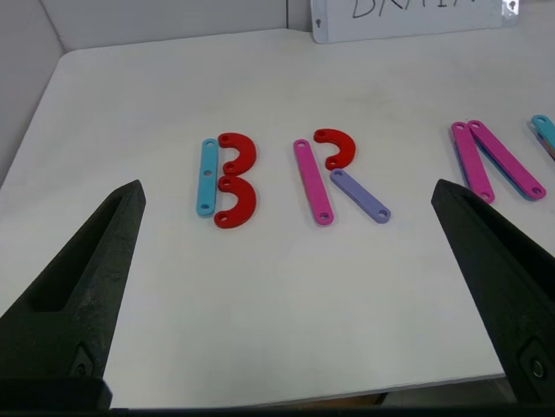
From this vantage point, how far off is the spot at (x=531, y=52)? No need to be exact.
Around 0.57 m.

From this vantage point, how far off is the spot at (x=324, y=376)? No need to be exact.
Around 0.30 m.

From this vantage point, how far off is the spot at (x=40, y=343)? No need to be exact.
Around 0.07 m.

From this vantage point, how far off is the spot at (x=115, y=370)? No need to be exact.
Around 0.31 m.

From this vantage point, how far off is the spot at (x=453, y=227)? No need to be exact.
Around 0.12 m.

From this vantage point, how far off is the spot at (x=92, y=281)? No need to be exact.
Around 0.08 m.

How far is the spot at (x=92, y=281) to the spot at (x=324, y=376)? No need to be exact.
Around 0.26 m.

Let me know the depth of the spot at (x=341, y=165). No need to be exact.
Around 0.44 m.

